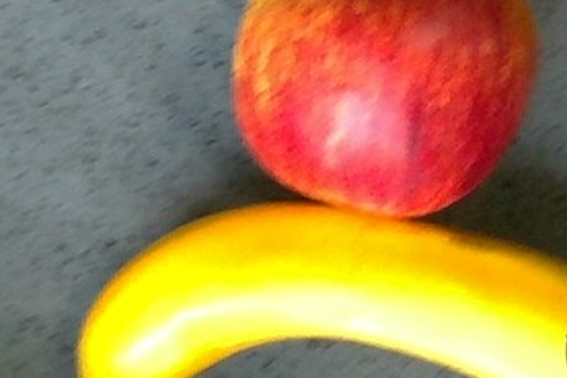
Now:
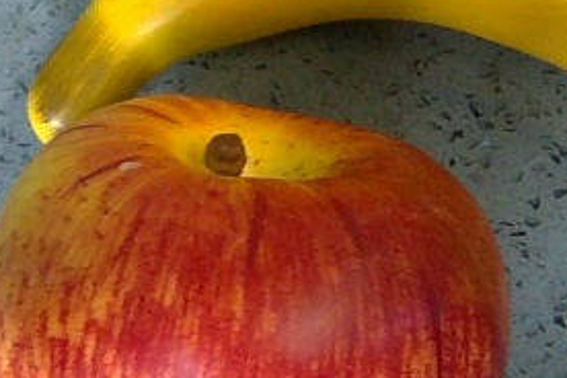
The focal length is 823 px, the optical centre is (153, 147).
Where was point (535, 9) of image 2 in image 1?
out of view
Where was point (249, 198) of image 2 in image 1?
out of view
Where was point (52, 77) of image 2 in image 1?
out of view
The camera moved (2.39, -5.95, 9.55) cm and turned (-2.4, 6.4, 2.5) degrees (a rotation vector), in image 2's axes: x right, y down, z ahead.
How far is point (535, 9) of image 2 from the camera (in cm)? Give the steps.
Same point in image 1: out of view, so can't triangulate
Estimated depth: about 13.7 cm
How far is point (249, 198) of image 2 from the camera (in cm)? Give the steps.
Same point in image 1: out of view, so can't triangulate
Estimated depth: about 10.0 cm
